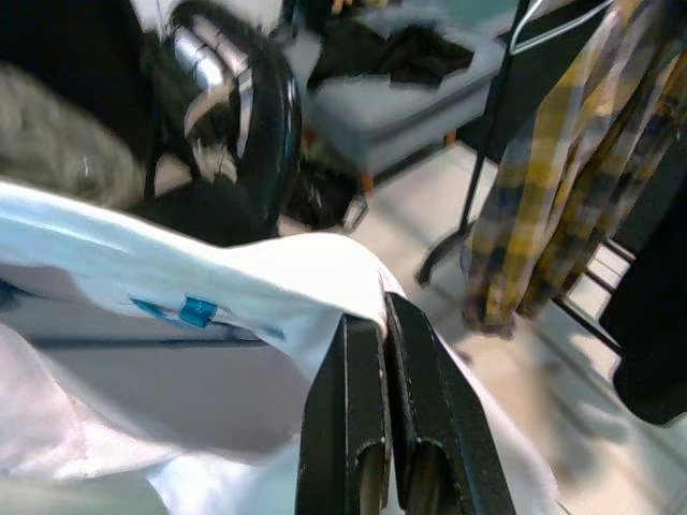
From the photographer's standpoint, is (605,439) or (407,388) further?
(605,439)

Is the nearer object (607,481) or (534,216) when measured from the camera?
(534,216)

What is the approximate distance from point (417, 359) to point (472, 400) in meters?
0.011

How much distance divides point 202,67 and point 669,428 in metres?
1.046

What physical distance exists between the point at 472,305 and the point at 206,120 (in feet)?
1.577

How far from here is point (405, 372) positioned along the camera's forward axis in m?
0.074

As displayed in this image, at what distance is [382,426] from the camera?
66mm

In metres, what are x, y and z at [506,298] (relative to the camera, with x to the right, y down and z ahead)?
(0.238, 0.075, 0.637)

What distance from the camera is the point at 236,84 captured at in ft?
1.648

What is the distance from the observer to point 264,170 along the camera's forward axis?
1.707 ft

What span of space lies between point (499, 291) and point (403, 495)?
23.90 inches

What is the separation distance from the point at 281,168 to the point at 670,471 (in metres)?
0.909

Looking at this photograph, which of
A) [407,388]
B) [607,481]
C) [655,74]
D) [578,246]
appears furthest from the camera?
[607,481]

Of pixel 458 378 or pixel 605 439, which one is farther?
pixel 605 439

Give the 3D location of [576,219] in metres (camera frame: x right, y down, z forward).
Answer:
(0.314, -0.038, 0.583)

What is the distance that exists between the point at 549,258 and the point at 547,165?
0.765ft

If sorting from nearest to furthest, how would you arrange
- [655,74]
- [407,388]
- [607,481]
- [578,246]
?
1. [407,388]
2. [655,74]
3. [578,246]
4. [607,481]

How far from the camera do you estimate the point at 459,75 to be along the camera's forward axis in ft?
3.254

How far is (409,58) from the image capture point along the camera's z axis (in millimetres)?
946

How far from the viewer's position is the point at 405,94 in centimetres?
96.2

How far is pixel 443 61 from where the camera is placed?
96.8 cm

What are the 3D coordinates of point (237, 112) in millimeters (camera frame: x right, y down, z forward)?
(-127, -162, 518)

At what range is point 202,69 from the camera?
52.8cm
